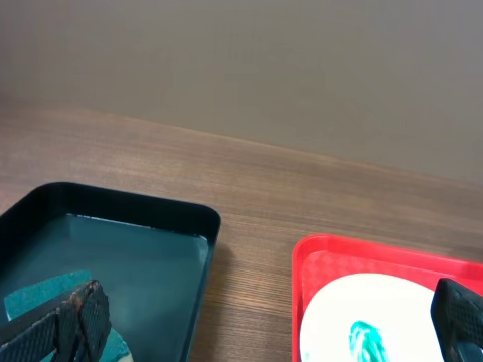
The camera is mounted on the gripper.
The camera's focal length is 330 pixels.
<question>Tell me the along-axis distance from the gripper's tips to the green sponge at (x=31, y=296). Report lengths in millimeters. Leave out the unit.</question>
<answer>95</answer>
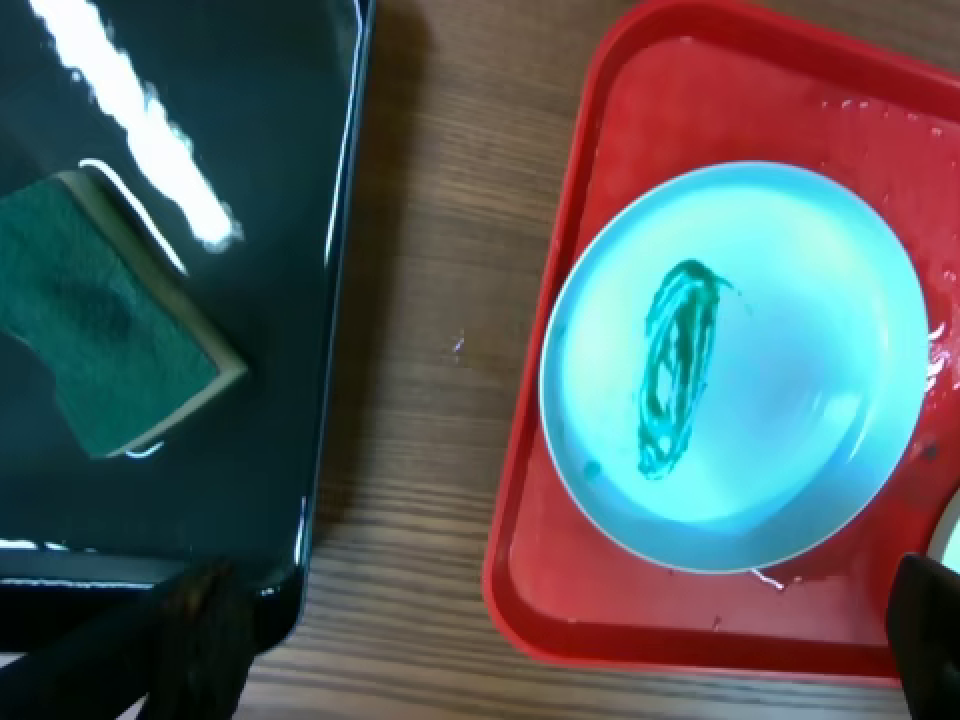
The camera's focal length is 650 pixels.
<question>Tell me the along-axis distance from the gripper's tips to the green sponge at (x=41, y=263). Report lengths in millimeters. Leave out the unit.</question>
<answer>136</answer>
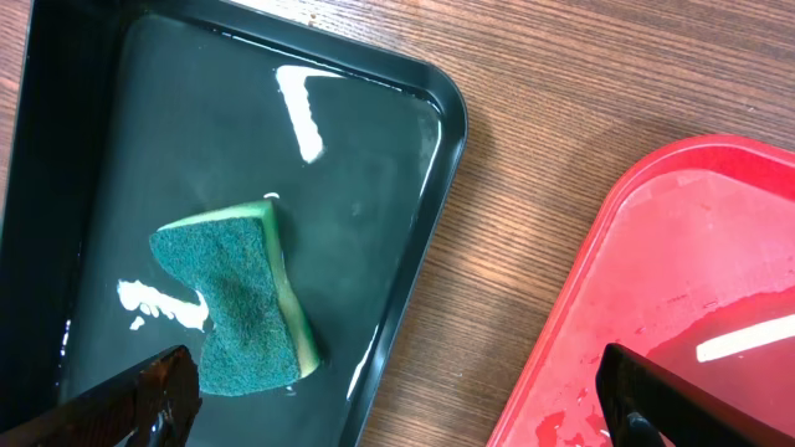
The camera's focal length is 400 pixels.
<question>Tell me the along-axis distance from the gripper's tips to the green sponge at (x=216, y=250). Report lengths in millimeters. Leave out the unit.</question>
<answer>90</answer>
